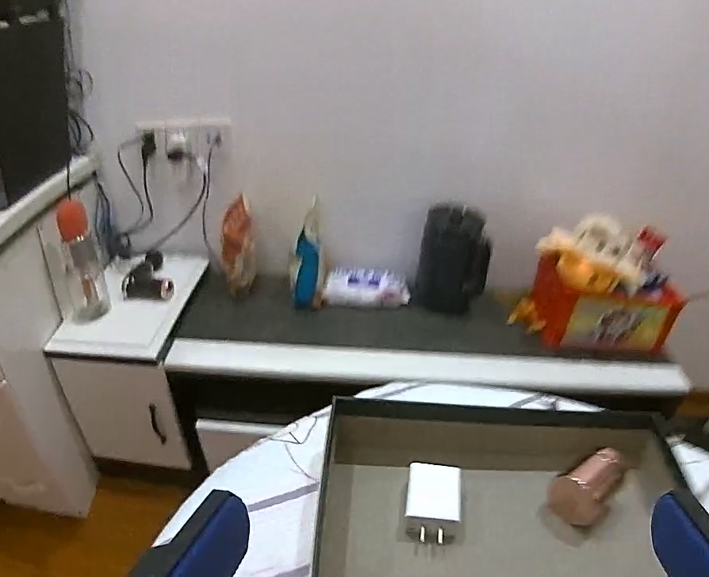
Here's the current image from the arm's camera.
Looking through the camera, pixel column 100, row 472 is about 113.6 cm away.
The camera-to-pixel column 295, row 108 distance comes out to 104.7 cm.
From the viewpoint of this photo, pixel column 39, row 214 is 88.3 cm away.
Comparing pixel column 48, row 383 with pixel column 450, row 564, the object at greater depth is pixel column 48, row 383.
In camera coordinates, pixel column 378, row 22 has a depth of 94.2 cm.
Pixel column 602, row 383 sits 94.2 cm from the camera.
